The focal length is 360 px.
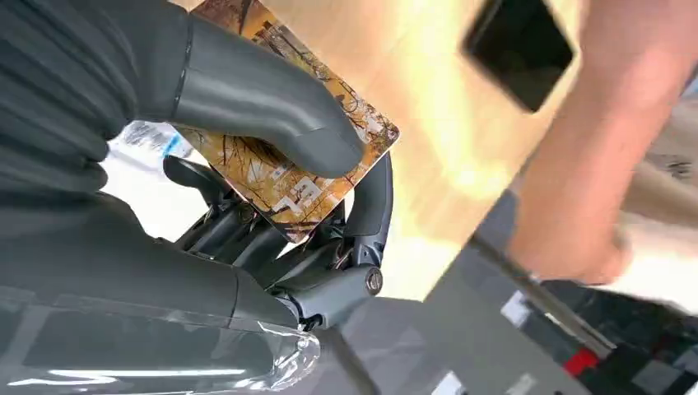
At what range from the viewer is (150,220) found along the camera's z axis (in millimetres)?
236

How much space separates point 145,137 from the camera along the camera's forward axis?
20.1 cm

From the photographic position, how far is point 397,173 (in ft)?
1.23
